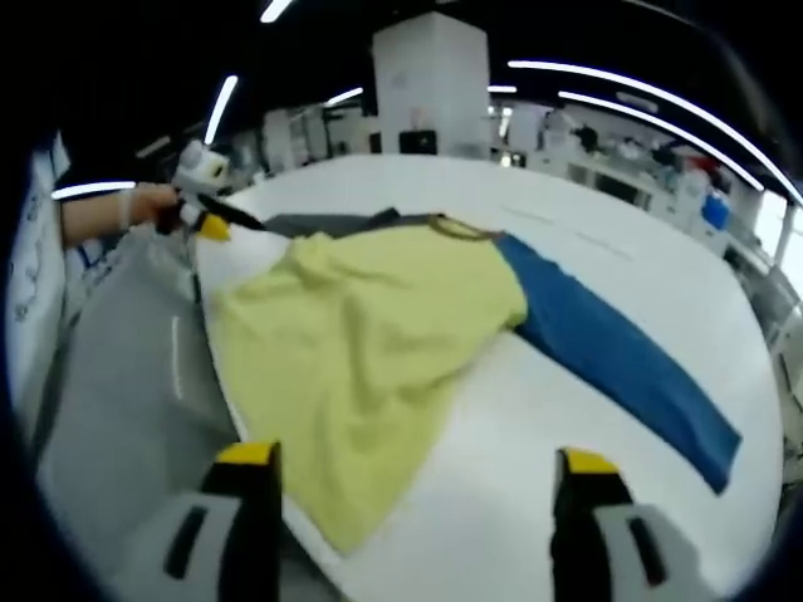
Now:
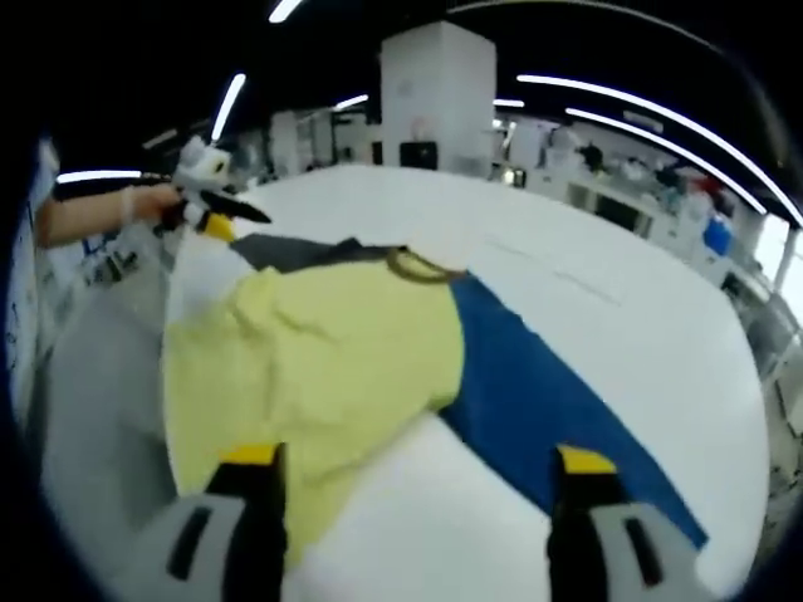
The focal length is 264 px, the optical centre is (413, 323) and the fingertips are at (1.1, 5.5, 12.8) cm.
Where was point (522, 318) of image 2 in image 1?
[559, 265]
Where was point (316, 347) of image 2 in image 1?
[386, 291]
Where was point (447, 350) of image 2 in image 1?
[506, 287]
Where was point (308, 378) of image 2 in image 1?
[390, 313]
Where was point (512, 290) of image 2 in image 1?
[544, 246]
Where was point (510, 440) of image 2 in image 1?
[575, 349]
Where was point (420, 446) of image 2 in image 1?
[507, 356]
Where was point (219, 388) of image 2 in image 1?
[290, 335]
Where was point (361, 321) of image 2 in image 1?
[424, 268]
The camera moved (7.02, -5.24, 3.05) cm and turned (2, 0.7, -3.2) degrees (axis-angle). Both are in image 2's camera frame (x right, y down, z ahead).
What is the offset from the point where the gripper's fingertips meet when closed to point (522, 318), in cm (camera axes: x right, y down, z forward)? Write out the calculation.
Same point in image 1: (559, 265)
Lens distortion: too large to triangulate
Depth by eye ≈ 29.2 cm
Right of the camera ≈ 12.8 cm
Down from the camera ≈ -0.6 cm
From the fingertips = (right, down, depth) - fingertips = (12.8, -0.6, 29.2) - (1.1, 5.5, 12.8) = (11.7, -6.1, 16.4) cm
Between the fingers? no
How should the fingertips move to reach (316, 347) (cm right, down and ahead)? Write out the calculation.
Same point in image 1: (386, 291)
Lens distortion: too large to triangulate
Depth by eye ≈ 25.6 cm
Right of the camera ≈ -10.0 cm
Down from the camera ≈ 2.4 cm
From the fingertips = (right, down, depth) - fingertips = (-10.0, 2.4, 25.6) - (1.1, 5.5, 12.8) = (-11.1, -3.1, 12.8) cm
Between the fingers? no
